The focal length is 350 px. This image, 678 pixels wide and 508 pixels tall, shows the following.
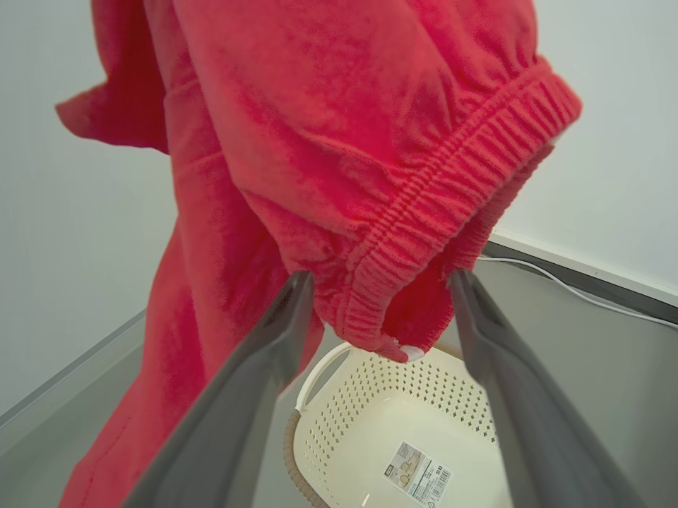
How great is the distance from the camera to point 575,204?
530 mm

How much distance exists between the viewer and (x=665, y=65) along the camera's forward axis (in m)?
0.37

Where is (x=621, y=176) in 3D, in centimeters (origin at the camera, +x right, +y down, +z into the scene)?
(40.7, -11.1, 46.2)

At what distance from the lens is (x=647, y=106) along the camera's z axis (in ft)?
1.31

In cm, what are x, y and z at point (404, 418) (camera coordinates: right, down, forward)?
(8.6, 21.6, 45.0)

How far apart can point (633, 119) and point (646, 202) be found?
0.396 ft

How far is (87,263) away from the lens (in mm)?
517

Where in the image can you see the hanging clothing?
(341, 141)

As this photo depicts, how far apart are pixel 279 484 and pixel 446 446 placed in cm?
22.5

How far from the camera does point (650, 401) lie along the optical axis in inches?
18.44

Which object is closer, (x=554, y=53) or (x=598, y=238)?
(x=554, y=53)

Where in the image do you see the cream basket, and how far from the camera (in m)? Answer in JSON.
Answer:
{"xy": [348, 451], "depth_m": 0.412}

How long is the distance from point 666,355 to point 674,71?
435mm

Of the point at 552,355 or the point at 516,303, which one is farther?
the point at 516,303

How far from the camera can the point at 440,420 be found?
45.9 cm

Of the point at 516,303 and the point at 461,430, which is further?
the point at 516,303

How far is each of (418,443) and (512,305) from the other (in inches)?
13.33

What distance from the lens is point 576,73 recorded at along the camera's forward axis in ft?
1.44

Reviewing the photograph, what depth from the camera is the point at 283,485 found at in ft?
1.52
